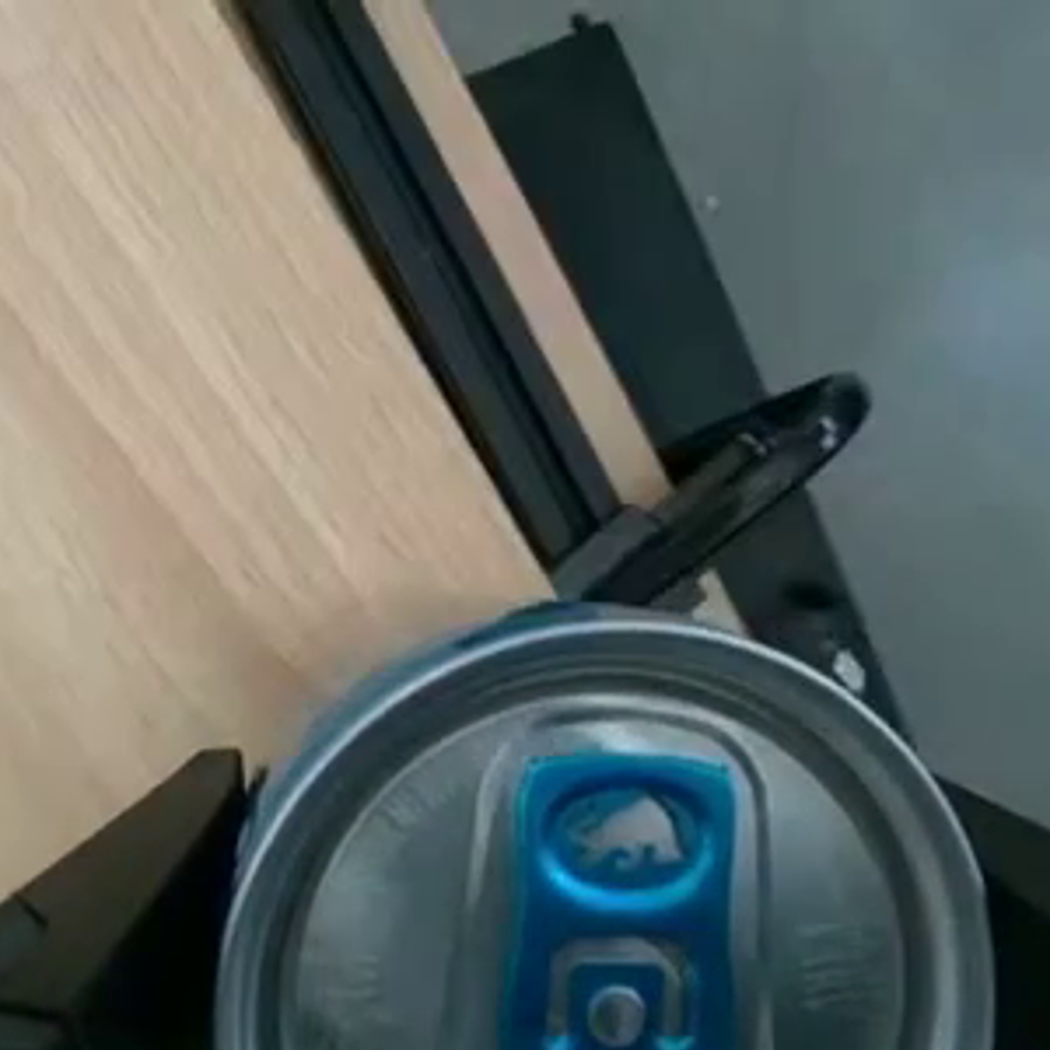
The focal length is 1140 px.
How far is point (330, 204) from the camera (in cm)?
20.3
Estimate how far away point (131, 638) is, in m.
0.20
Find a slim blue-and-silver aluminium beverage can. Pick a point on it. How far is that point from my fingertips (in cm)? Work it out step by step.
Where the fingertips would meet: pixel (544, 821), depth ~ 10.9 cm
Slim blue-and-silver aluminium beverage can: pixel (607, 992), depth ~ 7.5 cm
Forward = object depth - fingertip depth = 7.5 - 10.9 = -3.4 cm
Right of the fingertips ~ 0.1 cm
Down from the fingertips ~ 0.6 cm
Straight-line distance = sqrt(forward**2 + right**2 + down**2) = sqrt((-3.4)**2 + 0.1**2 + 0.6**2) = 3.5 cm
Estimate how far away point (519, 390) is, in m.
0.23
